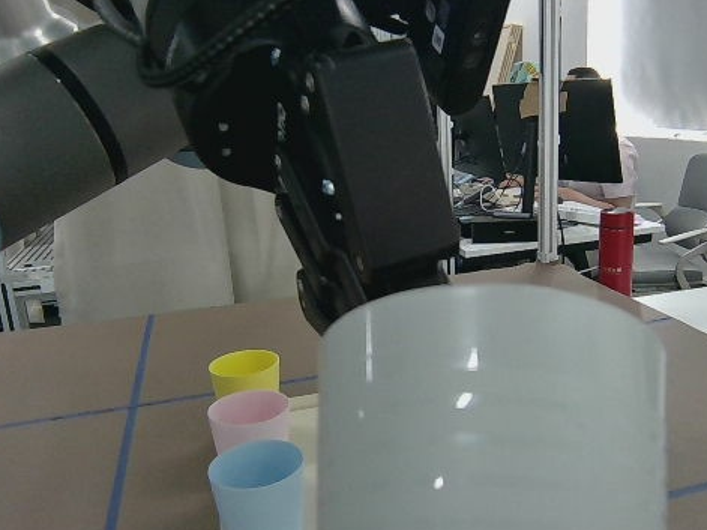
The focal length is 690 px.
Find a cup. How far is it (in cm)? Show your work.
Location: (266, 493)
Endpoints: (215, 502), (302, 502)
Size in the image = 302 − 215 = 87 px
Real size ≈ 6.8 cm
Distance from the camera = focal length × real size ÷ size in the image = 690 × 6.8 ÷ 87 = 53.9 cm
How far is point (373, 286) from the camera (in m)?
0.201
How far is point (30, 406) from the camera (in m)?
0.892
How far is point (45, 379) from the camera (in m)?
0.978
